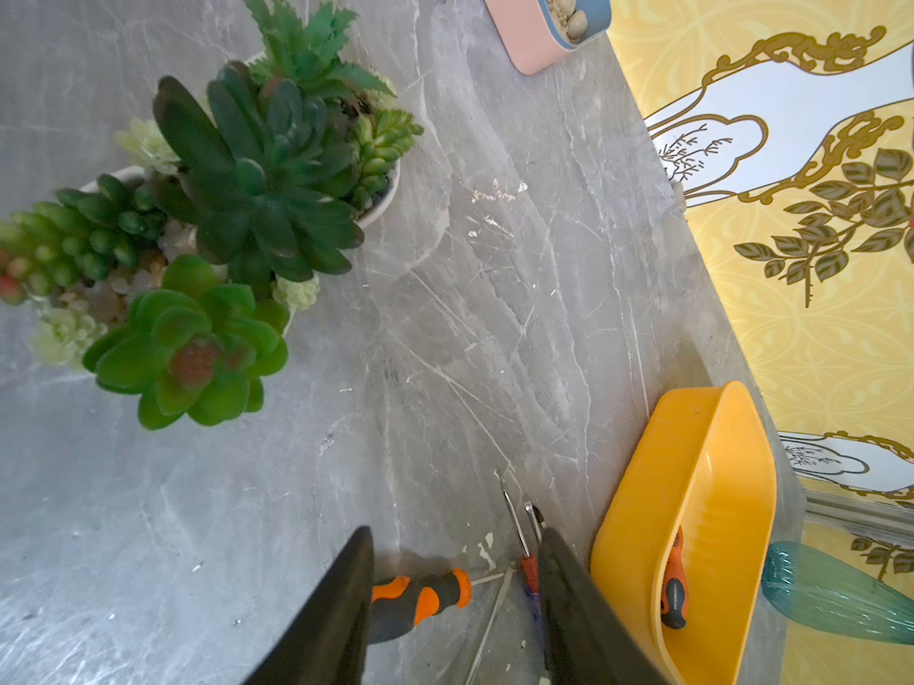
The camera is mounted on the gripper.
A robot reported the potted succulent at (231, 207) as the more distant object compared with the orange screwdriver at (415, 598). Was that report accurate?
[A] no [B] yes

A

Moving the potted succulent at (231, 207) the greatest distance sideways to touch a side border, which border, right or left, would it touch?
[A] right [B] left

A

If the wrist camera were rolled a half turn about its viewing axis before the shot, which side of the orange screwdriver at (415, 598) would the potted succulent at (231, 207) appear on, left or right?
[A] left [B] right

B

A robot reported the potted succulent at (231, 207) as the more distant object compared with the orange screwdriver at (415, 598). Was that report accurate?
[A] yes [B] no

B

